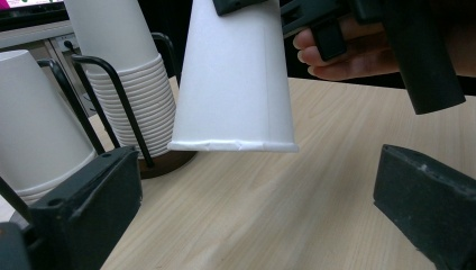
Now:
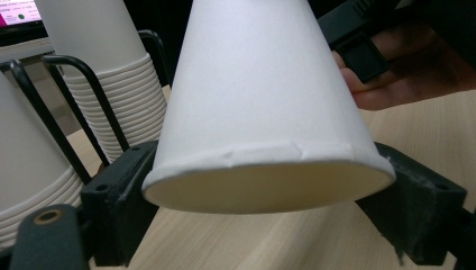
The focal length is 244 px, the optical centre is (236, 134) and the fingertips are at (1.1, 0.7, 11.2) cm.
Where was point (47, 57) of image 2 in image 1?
[74, 57]
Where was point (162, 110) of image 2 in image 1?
[170, 104]
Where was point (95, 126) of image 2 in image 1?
[112, 116]
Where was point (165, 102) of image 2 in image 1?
[173, 98]
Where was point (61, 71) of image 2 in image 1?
[84, 67]
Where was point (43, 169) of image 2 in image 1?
[72, 151]
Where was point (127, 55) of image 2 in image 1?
[142, 56]
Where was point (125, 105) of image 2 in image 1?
[139, 99]
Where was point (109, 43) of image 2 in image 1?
[128, 45]
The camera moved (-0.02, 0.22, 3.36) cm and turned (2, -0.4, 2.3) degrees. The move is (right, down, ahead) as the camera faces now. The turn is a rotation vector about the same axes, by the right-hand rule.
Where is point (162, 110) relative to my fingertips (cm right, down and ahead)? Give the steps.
Match in image 1: (170, 104)
Lens distortion: small
Corrected for the turn = (170, 104) rotated by (-2, 0.4, -2.3) degrees = (171, 115)
Shift in x = 171 − 162 = 9 px, too small to triangulate
Estimated depth ≈ 23.5 cm
Right of the camera = (x − centre x) × depth ÷ focal length = (162 − 236) × 23.5 ÷ 244 = -7.1 cm
Down from the camera = (y − centre y) × depth ÷ focal length = (110 − 134) × 23.5 ÷ 244 = -2.3 cm
Offset = (right, down, depth) − fingertips = (-7.1, -2.3, 23.5) − (1.1, 0.7, 11.2) = (-8.2, -3.0, 12.3) cm
Between the fingers? no
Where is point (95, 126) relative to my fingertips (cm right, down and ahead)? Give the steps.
Match in image 1: (112, 116)
Lens distortion: small
Corrected for the turn = (112, 116) rotated by (-2, 0.4, -2.3) degrees = (114, 130)
Shift in x = 114 − 95 = 19 px
Pixels from centre = 114 − 236 = -122 px
Depth = (focal length × move right − pixels from centre × move ahead) ÷ shift = (244 × (-0.02) − (-122) × 3.36) ÷ 19 = (-4.88 − (-409.92)) ÷ 19 = 405.04 ÷ 19 = 21.3 cm
Right of the camera = (x − centre x) × depth ÷ focal length = (95 − 236) × 21.3 ÷ 244 = -12.3 cm
Down from the camera = (y − centre y) × depth ÷ focal length = (126 − 134) × 21.3 ÷ 244 = -0.7 cm
Offset = (right, down, depth) − fingertips = (-12.3, -0.7, 21.3) − (1.1, 0.7, 11.2) = (-13.4, -1.4, 10.1) cm
Between the fingers? no
